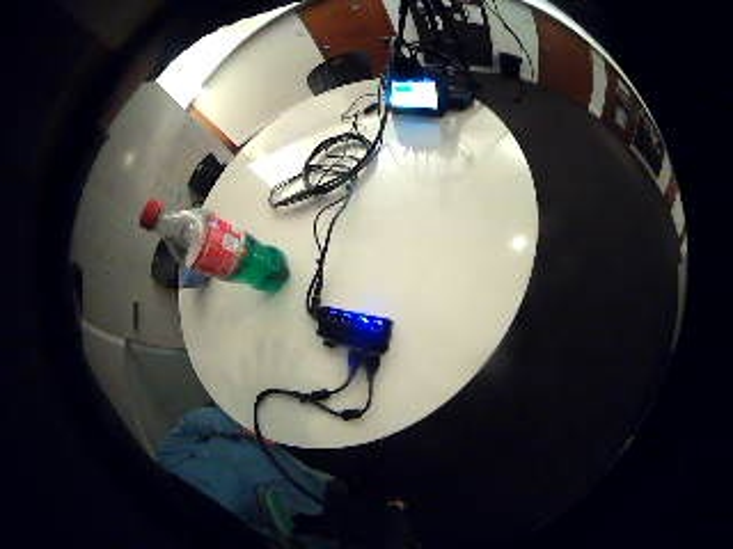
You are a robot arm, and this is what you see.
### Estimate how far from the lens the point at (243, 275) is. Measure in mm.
Around 196 mm.

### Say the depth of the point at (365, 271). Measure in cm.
That's 23.6 cm.

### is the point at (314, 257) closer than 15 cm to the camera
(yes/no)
no

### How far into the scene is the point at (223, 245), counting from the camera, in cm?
15.5 cm or so.

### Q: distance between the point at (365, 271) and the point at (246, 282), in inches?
Roughly 6.8 in.

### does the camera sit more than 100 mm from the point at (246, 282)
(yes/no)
yes

